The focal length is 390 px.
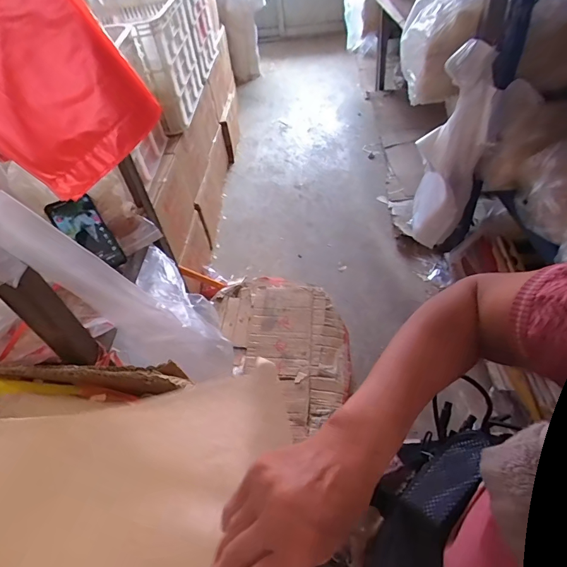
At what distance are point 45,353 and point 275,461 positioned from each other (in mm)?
443

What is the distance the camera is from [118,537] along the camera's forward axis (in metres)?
0.328

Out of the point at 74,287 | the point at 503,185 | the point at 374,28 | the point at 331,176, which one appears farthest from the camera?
the point at 374,28

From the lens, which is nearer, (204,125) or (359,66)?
(204,125)

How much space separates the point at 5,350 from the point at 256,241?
97.6 cm

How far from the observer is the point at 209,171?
5.063ft

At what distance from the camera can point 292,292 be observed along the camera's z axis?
110.2 cm

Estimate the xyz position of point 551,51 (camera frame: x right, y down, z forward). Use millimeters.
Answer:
(626, -542, 900)

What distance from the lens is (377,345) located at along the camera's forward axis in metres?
1.128

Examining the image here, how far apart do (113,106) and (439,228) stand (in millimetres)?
1012

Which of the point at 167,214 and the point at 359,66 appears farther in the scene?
the point at 359,66

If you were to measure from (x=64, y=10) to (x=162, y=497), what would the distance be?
0.371 metres

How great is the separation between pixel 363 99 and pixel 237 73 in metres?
0.812

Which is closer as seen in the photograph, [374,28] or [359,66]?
[374,28]

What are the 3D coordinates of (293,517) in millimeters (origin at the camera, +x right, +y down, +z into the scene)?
(6, 136, 224)

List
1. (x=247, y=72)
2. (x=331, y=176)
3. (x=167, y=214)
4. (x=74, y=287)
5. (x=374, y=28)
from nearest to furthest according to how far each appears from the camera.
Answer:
(x=74, y=287) < (x=167, y=214) < (x=331, y=176) < (x=374, y=28) < (x=247, y=72)

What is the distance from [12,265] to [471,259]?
1.087 meters

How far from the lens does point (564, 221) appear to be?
0.712 meters

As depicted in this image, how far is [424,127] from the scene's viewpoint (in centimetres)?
180.9

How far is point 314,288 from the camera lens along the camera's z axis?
110.4 cm

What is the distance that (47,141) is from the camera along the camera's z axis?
26.4 centimetres

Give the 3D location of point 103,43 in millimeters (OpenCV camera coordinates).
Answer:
(-114, -152, 244)

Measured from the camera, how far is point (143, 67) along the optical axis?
1098mm
